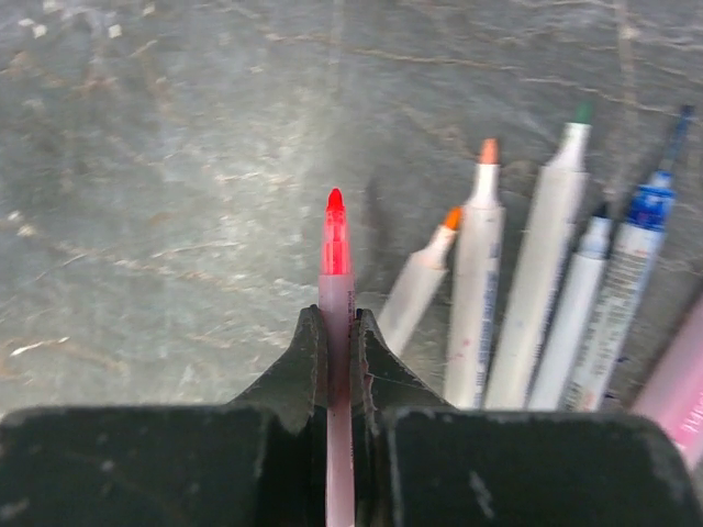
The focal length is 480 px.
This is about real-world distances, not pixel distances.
the spot at pixel (584, 278) → the spot at pixel (79, 100) length ... 186 mm.
the spot at pixel (397, 69) vs the spot at pixel (163, 181) farther ... The spot at pixel (163, 181).
the spot at pixel (584, 278) observed depth ... 143 mm.
depth at the spot at pixel (6, 399) ... 224 mm.
lens-to-spot at pixel (460, 170) distance ... 152 mm.
viewer distance to the spot at pixel (79, 100) ... 175 mm.
the spot at pixel (627, 111) observed depth ... 138 mm.
